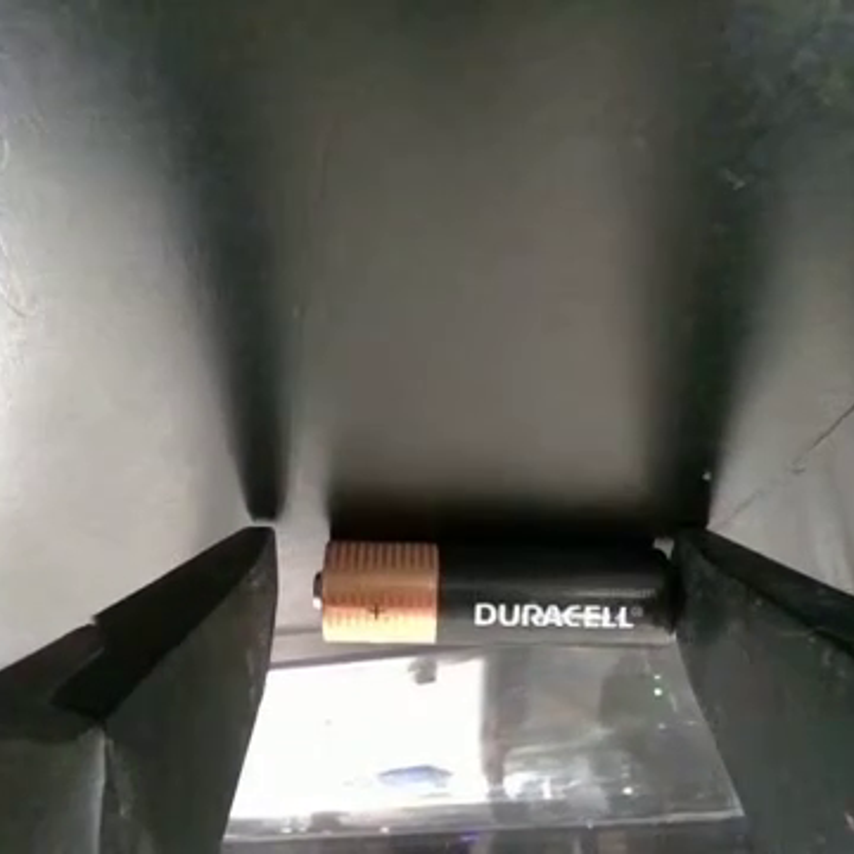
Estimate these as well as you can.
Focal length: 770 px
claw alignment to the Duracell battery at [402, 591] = 0.4 in left, 0.1 in down
